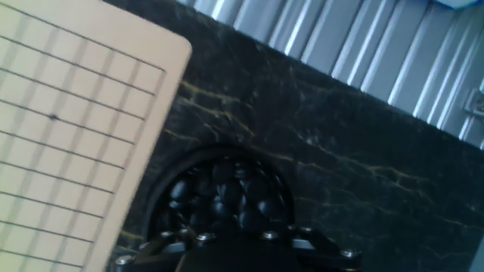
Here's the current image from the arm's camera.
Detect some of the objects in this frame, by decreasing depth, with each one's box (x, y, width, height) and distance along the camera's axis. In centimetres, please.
- black go stone: [257, 196, 27, 22]; 30.0 cm
- black go stone: [238, 209, 27, 24]; 29.9 cm
- black go stone: [238, 195, 12, 18]; 29.8 cm
- black go stone: [244, 177, 25, 25]; 29.6 cm
- black round bowl: [142, 146, 152, 95]; 29.6 cm
- black go stone: [234, 160, 20, 19]; 29.5 cm
- black go stone: [217, 181, 26, 25]; 29.4 cm
- black go stone: [212, 201, 21, 18]; 29.3 cm
- black go stone: [189, 196, 23, 13]; 29.0 cm
- black go stone: [195, 174, 21, 23]; 28.8 cm
- black go stone: [190, 209, 20, 16]; 28.8 cm
- black go stone: [212, 159, 22, 25]; 28.7 cm
- black go stone: [176, 212, 15, 13]; 28.1 cm
- black go stone: [169, 200, 21, 12]; 28.1 cm
- black go stone: [187, 163, 24, 12]; 27.9 cm
- black go stone: [170, 178, 23, 24]; 27.9 cm
- black go stone: [158, 209, 19, 22]; 27.5 cm

